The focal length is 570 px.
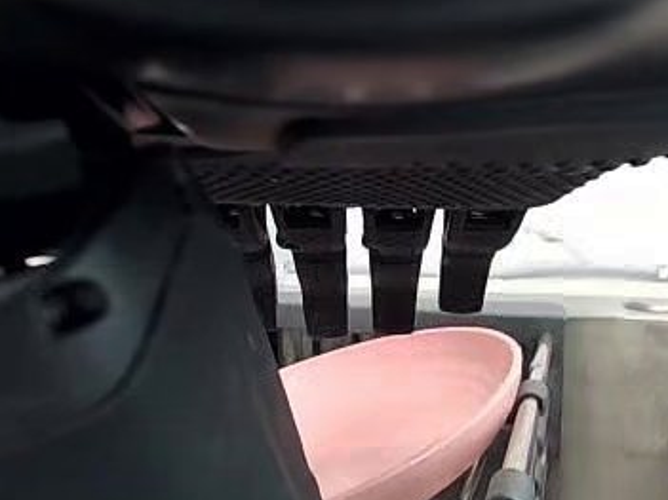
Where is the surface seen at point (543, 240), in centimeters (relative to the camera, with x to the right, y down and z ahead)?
(17.9, -0.8, 47.7)

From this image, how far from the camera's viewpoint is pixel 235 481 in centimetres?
6.2

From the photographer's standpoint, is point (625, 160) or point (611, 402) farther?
point (611, 402)

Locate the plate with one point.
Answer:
(400, 413)

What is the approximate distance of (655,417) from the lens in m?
0.316

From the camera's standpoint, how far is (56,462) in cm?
4.9

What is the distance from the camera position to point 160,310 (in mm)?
54

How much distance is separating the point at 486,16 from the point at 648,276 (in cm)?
44.2

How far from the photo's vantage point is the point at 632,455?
327 millimetres

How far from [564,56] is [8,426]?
0.192 ft

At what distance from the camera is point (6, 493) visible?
4.9 cm

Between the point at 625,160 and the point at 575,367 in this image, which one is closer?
the point at 625,160

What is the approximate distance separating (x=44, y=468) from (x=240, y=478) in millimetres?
21

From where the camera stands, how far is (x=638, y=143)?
6.5 cm

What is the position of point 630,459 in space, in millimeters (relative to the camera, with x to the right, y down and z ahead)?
(176, 124, 328)

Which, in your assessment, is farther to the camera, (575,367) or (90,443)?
(575,367)

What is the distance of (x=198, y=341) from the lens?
0.059m
